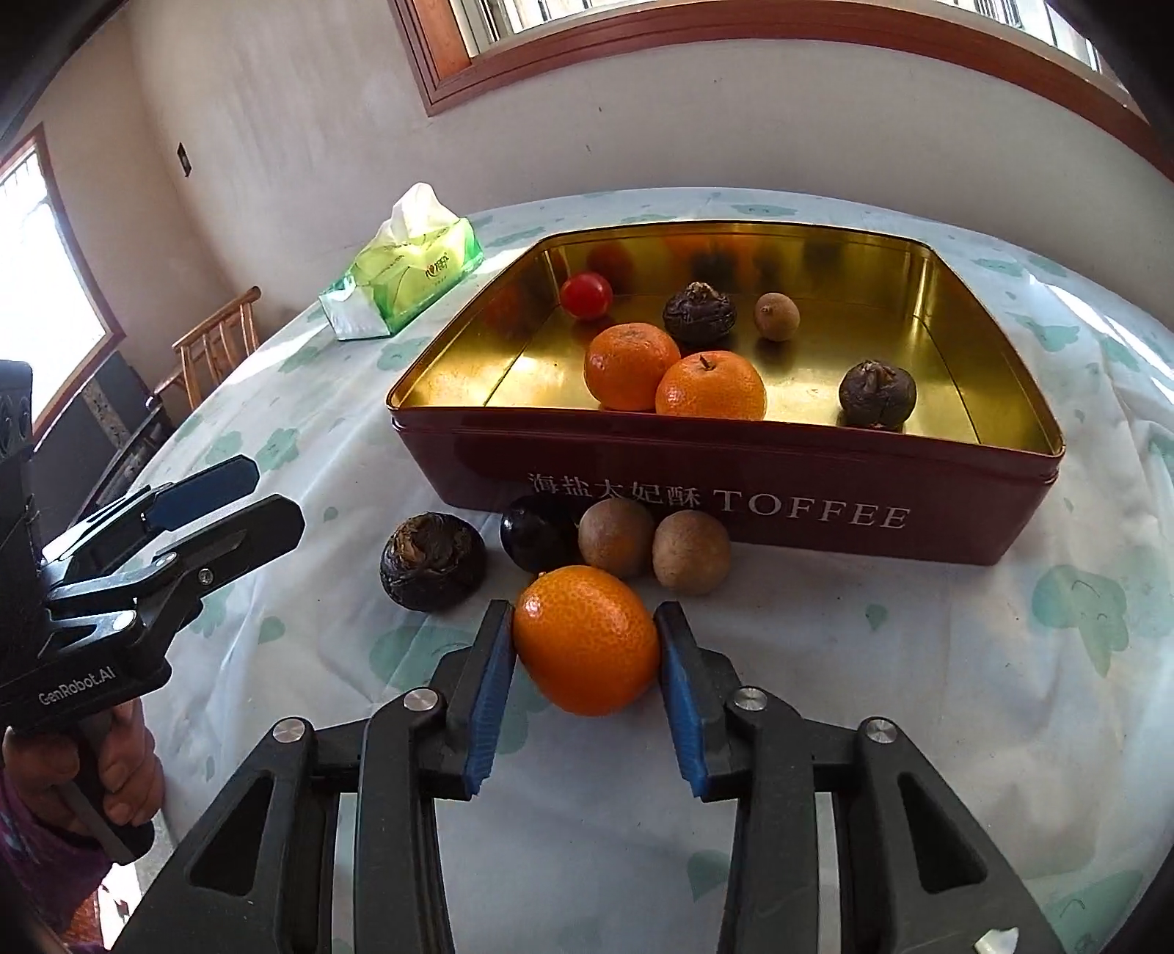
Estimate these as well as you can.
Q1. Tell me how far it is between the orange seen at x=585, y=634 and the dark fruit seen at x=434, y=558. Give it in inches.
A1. 2.5in.

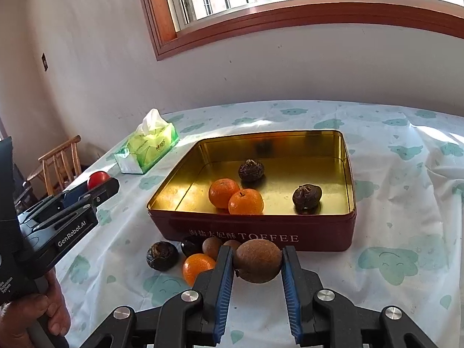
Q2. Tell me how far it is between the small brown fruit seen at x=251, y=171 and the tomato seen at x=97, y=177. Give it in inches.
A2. 8.1in.

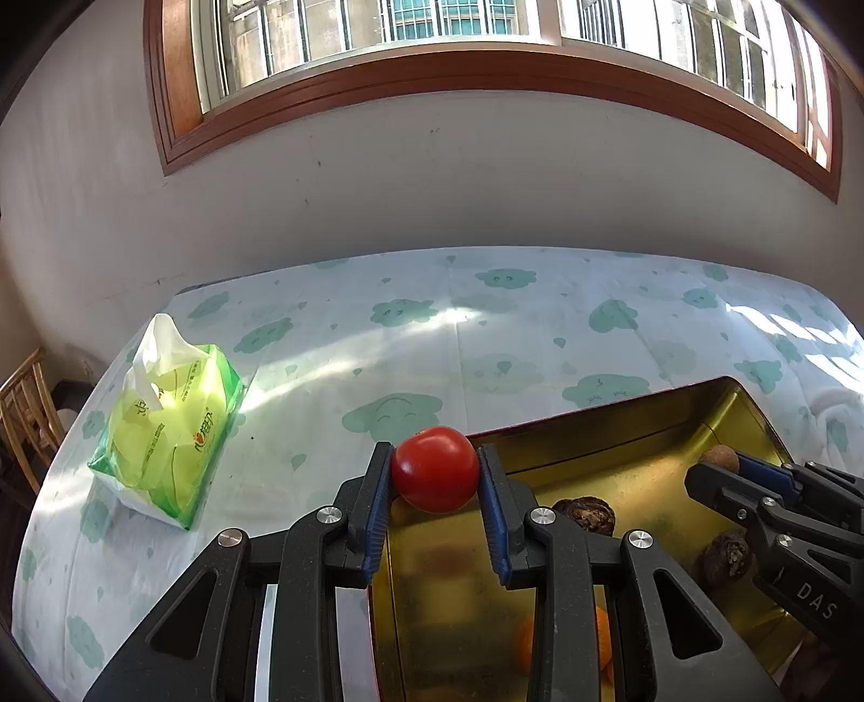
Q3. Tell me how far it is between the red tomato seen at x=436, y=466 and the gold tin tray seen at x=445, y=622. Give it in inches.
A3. 3.8in.

